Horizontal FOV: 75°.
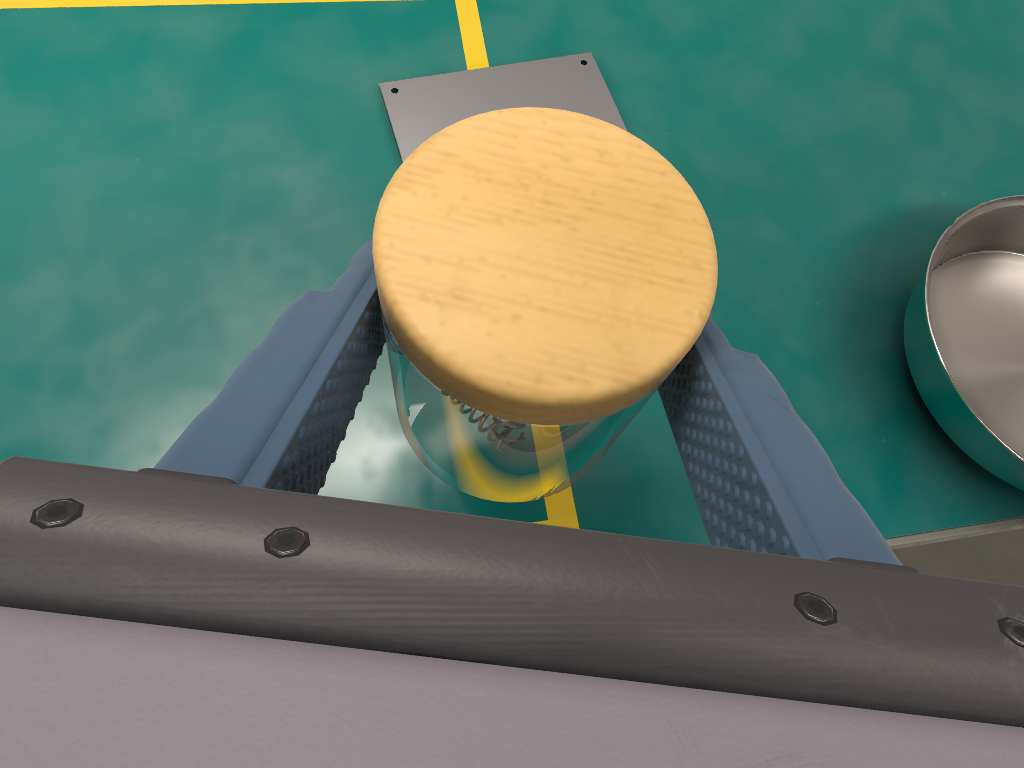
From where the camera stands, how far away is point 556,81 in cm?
36.3

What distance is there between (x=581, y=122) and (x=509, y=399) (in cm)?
7.5

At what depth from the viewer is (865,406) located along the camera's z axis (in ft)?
1.014

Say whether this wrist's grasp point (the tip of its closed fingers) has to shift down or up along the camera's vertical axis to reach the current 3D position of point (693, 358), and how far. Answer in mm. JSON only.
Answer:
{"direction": "down", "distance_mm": 20}

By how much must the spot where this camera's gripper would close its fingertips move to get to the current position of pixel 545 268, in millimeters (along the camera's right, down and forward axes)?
(3, 0, -58)

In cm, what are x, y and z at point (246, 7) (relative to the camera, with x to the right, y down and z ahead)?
(-14.4, -20.5, 36.4)

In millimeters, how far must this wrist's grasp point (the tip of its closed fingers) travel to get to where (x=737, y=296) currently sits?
159

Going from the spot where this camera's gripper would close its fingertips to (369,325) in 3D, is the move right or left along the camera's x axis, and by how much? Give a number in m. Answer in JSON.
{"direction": "left", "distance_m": 0.040}

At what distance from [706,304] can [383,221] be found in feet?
0.244

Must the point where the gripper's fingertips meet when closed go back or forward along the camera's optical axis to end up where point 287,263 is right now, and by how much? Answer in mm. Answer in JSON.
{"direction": "forward", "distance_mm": 100}

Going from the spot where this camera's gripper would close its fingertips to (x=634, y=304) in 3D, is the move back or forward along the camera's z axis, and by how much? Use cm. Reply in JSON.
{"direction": "back", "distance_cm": 5.9}

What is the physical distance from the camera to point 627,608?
0.071m

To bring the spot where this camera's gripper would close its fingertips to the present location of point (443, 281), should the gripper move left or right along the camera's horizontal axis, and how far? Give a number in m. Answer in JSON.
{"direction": "left", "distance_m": 0.020}

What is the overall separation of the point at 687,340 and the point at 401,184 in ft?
0.241

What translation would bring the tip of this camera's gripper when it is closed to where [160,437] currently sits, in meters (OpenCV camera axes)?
(-0.147, 0.048, 0.064)

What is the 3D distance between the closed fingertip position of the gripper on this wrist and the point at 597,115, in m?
0.194

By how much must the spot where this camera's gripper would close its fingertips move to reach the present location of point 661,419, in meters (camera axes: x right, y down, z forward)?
(0.061, 0.042, 0.090)

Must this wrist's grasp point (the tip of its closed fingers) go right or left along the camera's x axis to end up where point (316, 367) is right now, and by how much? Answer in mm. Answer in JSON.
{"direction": "left", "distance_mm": 42}

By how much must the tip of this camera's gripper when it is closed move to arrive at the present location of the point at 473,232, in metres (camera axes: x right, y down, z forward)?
(-0.013, -0.008, -0.056)

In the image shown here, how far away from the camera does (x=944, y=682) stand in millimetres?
68
